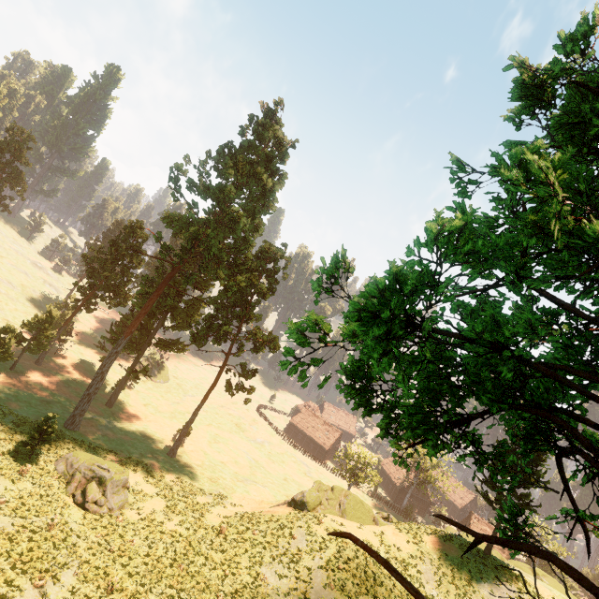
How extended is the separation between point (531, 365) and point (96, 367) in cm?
6396

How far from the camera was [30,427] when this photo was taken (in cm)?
2738

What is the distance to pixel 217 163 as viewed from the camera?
3559 cm

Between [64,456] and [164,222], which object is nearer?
[64,456]

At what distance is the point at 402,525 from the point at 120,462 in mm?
28623

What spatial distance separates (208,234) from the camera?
29984mm

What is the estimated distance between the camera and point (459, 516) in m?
78.0

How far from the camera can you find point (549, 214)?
3064 millimetres

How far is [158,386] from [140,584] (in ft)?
163

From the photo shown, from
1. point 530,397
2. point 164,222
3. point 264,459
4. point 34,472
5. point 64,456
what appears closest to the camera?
point 530,397

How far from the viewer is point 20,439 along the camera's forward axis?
80.2ft

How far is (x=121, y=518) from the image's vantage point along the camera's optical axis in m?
21.8

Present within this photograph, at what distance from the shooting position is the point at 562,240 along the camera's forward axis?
9.77 ft

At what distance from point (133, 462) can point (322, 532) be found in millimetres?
20159

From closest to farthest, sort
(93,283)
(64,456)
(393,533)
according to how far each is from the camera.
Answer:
(64,456) → (393,533) → (93,283)

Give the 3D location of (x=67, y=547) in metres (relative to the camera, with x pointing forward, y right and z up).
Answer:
(17.05, -13.18, -14.09)

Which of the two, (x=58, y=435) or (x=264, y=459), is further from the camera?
(x=264, y=459)

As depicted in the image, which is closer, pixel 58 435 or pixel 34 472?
pixel 34 472

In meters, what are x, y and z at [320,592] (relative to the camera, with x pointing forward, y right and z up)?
(19.11, 1.34, -18.72)

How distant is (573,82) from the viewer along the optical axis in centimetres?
514

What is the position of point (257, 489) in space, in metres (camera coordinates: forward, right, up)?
(39.38, -5.48, -25.04)

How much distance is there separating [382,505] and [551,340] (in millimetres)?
72991

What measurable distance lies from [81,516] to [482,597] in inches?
1191
